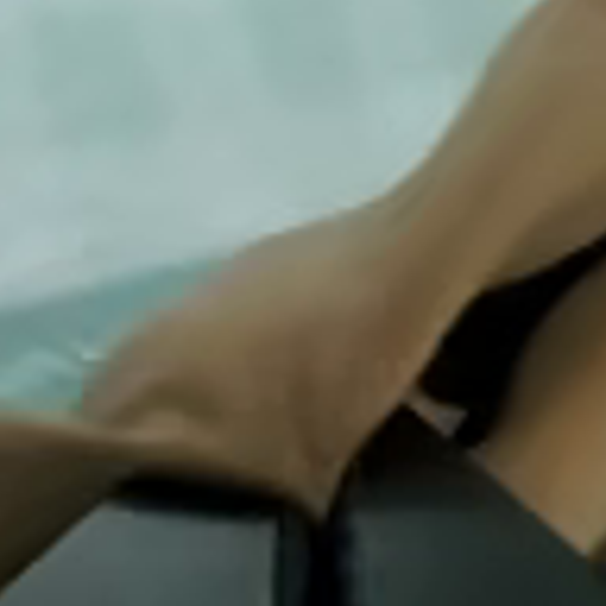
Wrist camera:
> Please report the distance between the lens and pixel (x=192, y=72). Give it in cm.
around 46.9 centimetres
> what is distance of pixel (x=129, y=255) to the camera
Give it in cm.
around 45.1 centimetres
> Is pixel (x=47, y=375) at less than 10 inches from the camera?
no
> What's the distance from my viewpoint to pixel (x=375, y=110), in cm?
around 50.6 centimetres
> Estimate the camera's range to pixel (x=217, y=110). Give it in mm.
around 473 millimetres
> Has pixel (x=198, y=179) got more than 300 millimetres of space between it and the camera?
yes
